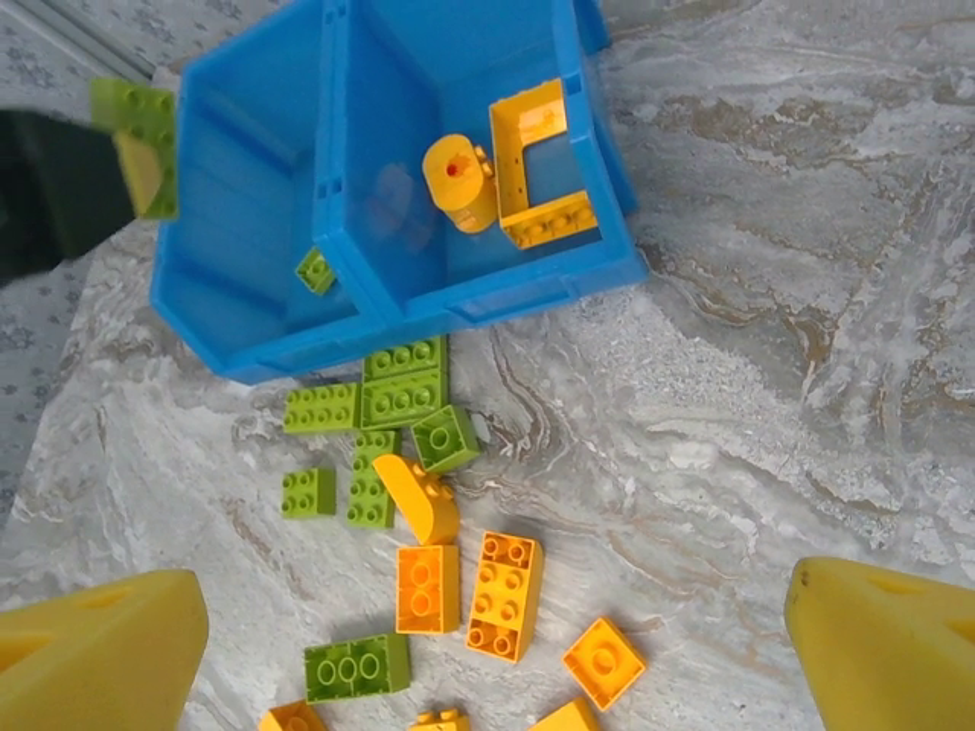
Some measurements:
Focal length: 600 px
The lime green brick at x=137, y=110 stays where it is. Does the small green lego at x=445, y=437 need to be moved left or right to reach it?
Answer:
left
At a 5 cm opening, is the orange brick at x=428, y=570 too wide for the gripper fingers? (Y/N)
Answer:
N
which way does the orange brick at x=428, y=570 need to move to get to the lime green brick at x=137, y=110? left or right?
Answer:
left
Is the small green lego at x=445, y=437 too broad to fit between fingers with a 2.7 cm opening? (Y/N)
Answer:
Y
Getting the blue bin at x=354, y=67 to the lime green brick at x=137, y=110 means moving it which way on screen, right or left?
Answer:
left
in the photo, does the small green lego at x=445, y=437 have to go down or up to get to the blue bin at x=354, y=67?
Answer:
up
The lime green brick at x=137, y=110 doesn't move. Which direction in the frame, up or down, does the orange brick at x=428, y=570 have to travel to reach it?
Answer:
up
